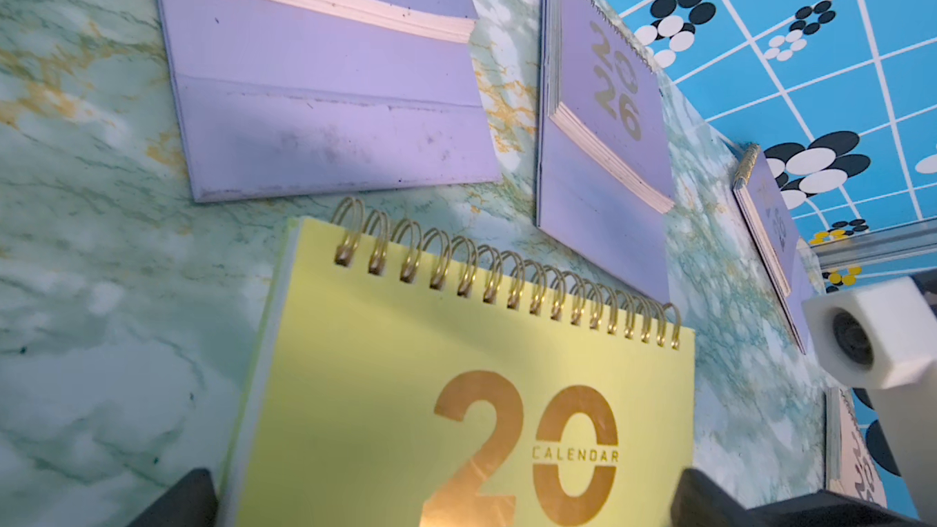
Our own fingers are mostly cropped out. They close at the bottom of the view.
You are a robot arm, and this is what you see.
The forward distance from the fingertips along the approach axis to the yellow calendar at pixel (463, 454) is 23 millimeters.
The sideways correction needed to align the end effector with the yellow calendar at pixel (463, 454) is 7 millimeters right.
